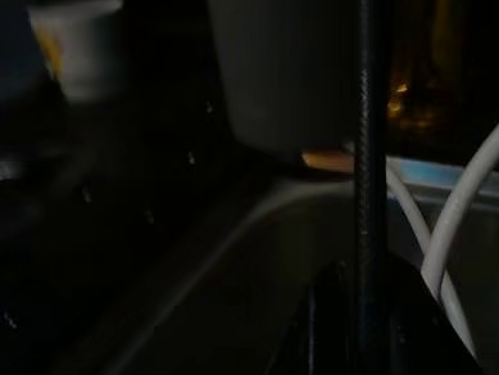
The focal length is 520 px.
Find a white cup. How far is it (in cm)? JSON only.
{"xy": [80, 36], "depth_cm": 47.5}
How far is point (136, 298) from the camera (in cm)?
28.6
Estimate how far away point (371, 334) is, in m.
0.077
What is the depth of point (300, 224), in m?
0.397
